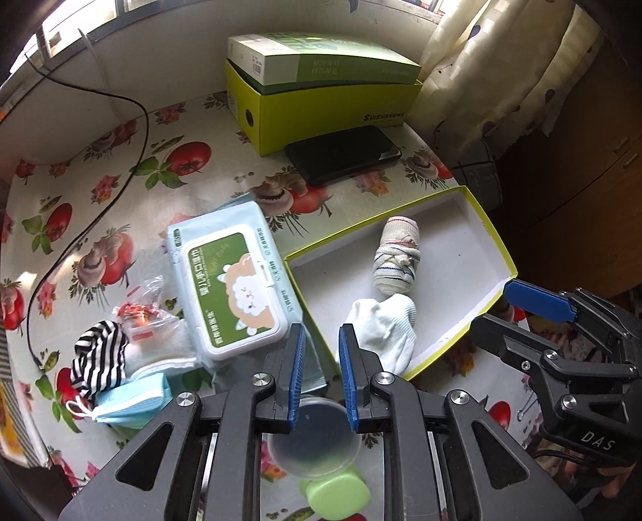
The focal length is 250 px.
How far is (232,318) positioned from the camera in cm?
16.2

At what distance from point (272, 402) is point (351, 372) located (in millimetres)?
31

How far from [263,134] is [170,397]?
301 millimetres

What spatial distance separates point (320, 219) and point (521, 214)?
0.887m

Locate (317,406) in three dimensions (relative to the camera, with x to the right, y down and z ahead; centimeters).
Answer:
(-0.1, 9.9, 15.8)

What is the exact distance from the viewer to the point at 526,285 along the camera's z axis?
0.408 ft

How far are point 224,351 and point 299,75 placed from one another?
0.271 meters

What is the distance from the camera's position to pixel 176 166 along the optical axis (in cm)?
27.2

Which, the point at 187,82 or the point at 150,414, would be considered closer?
the point at 150,414

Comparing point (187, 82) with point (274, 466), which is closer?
point (274, 466)

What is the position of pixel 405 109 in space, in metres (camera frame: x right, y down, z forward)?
(0.146, -0.273, 0.338)

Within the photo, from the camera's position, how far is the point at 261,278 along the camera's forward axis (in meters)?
0.177

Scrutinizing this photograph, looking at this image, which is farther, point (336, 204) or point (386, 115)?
point (386, 115)

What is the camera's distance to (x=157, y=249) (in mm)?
232

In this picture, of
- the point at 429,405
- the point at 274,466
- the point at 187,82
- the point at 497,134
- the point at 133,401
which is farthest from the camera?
the point at 497,134

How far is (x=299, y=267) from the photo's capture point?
251 millimetres

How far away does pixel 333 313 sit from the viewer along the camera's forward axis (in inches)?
9.50

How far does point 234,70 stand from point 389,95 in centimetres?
22.2

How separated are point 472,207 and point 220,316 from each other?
345 millimetres

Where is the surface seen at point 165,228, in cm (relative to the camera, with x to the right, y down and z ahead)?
(-17.7, -4.7, 24.2)

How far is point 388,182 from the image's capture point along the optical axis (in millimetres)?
317

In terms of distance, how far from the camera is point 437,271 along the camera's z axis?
27.6 cm

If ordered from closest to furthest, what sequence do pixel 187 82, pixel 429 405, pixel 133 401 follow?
pixel 429 405 → pixel 133 401 → pixel 187 82
